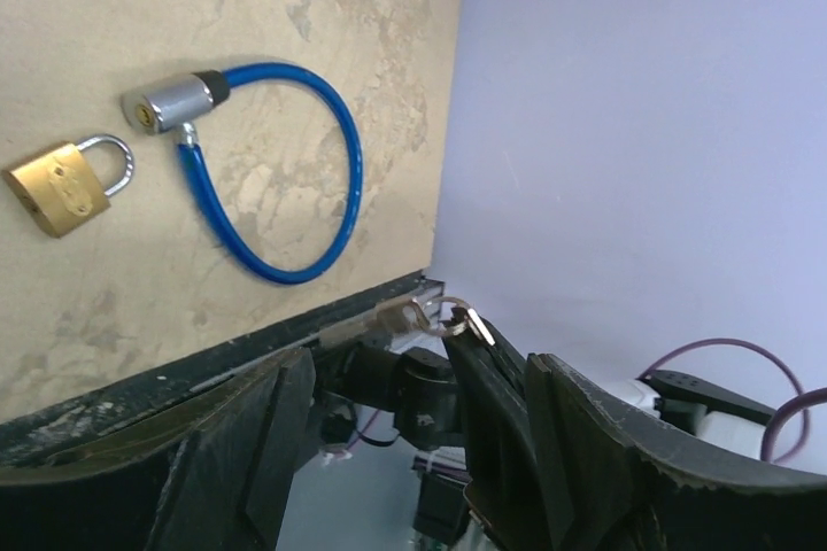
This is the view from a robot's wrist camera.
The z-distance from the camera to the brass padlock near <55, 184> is 9 inches.
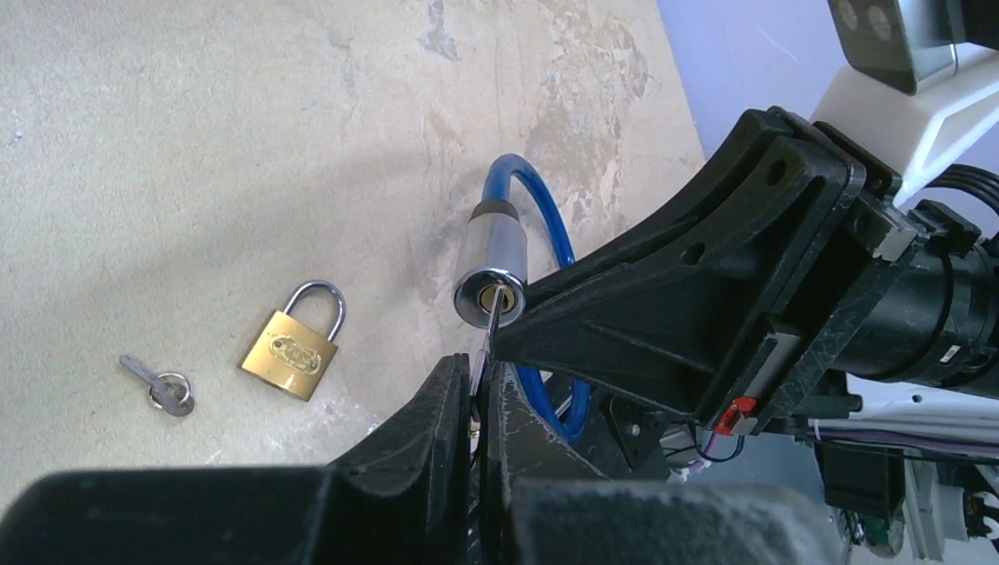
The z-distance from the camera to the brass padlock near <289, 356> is 9 inches.
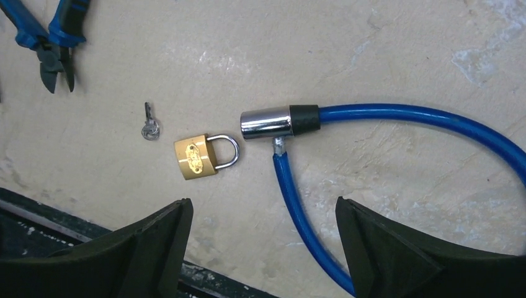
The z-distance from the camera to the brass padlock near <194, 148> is 9 inches.
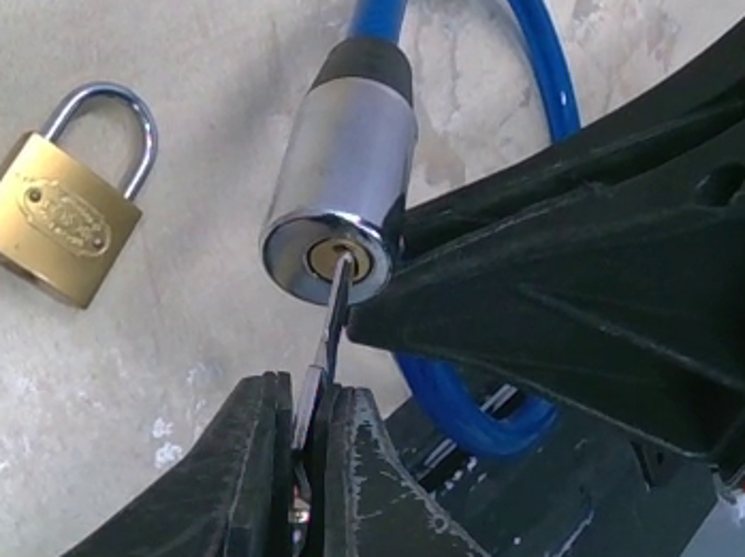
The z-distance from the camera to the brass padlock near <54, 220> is 9 inches.
